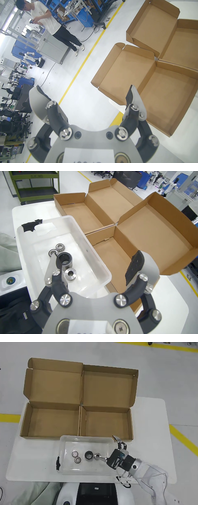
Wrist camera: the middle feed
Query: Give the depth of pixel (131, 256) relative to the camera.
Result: That's 38.0 cm.
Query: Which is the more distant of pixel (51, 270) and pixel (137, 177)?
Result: My answer is pixel (137, 177).
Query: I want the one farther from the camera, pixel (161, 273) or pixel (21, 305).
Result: It would be pixel (21, 305).
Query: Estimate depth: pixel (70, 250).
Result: Pixel (70, 250) sits about 33.5 cm away.
